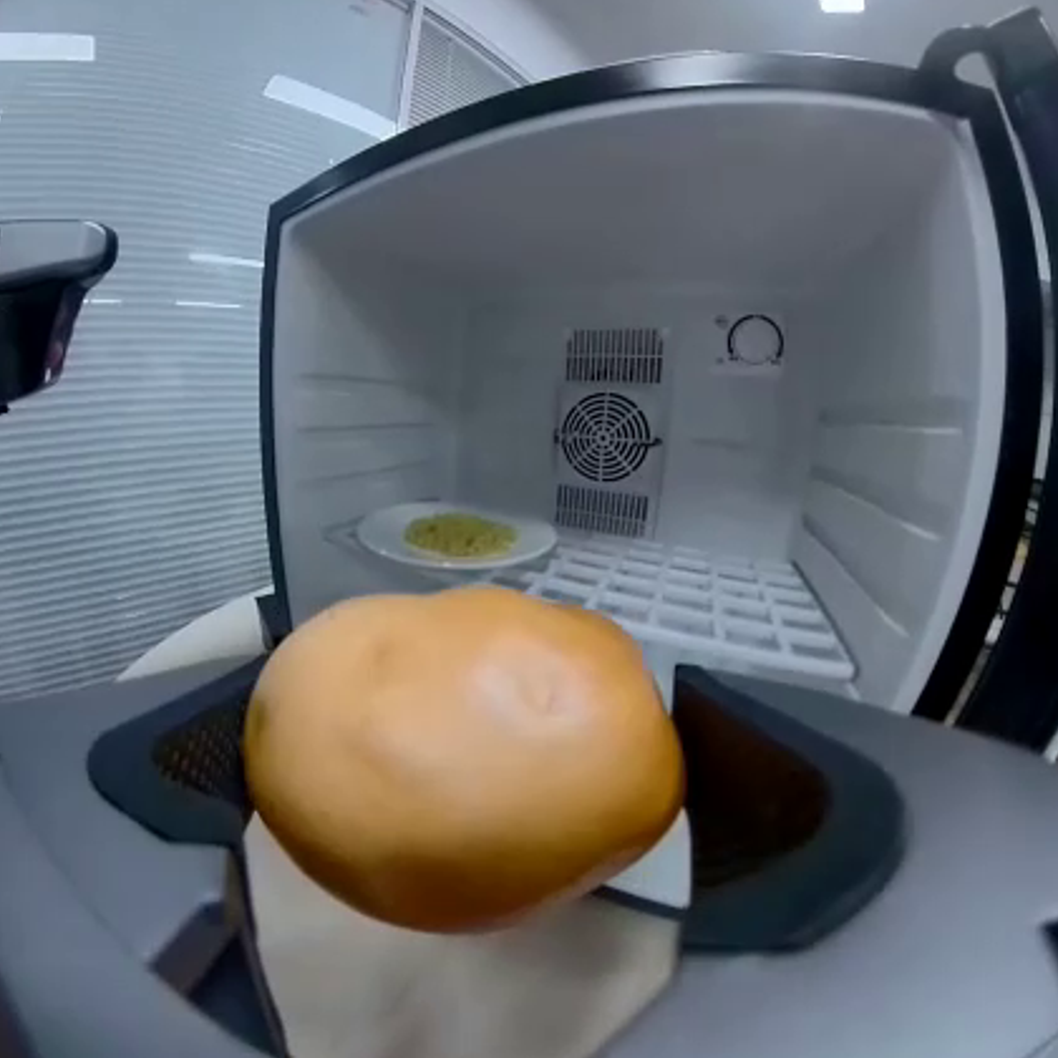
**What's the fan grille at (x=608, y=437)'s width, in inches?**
3.2in

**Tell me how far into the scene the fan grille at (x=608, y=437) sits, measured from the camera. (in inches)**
12.8in

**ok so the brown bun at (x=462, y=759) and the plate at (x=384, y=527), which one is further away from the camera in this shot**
the plate

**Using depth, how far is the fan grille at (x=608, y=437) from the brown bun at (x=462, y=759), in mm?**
302mm

